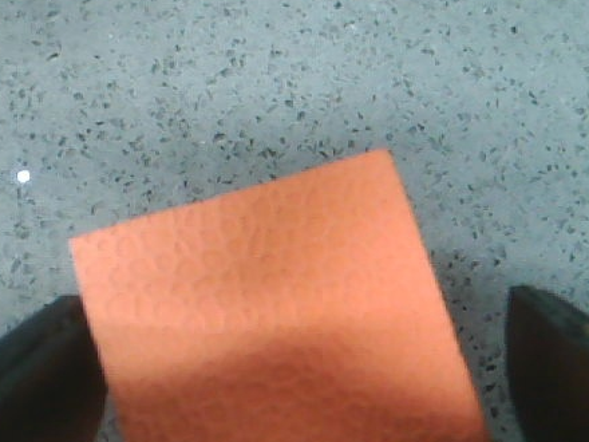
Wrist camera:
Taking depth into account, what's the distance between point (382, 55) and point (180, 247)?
0.107 meters
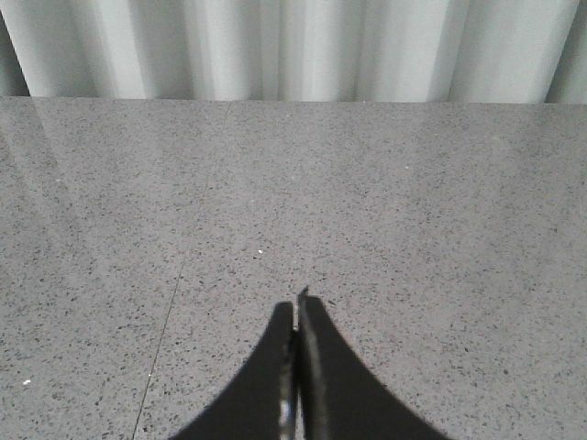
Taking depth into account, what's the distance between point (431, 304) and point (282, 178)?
0.207 meters
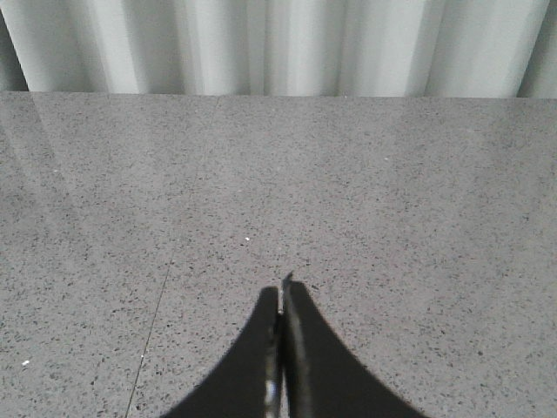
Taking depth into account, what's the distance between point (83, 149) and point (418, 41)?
0.463 meters
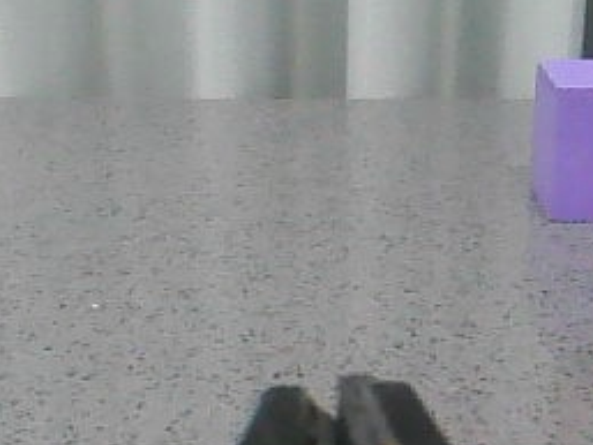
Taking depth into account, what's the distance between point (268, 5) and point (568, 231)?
0.305 meters
